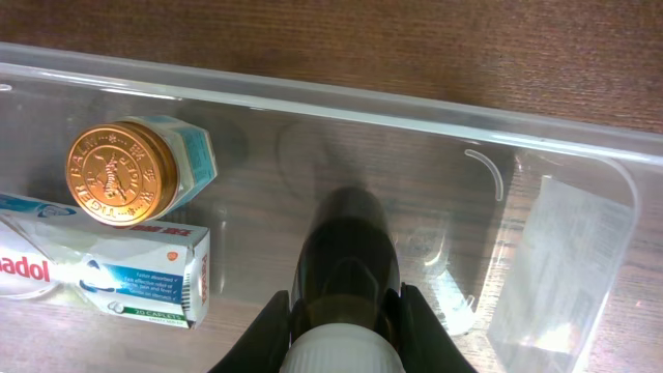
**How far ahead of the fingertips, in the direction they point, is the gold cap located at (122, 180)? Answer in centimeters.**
4.1

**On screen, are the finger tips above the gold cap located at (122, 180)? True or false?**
False.

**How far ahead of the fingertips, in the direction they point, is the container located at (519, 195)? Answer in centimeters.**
8.0

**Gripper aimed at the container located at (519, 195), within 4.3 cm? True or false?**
False.

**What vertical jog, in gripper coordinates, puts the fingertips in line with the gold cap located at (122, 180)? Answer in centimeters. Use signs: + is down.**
-2.1

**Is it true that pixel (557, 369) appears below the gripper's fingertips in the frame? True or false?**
True.

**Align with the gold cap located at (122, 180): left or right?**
left

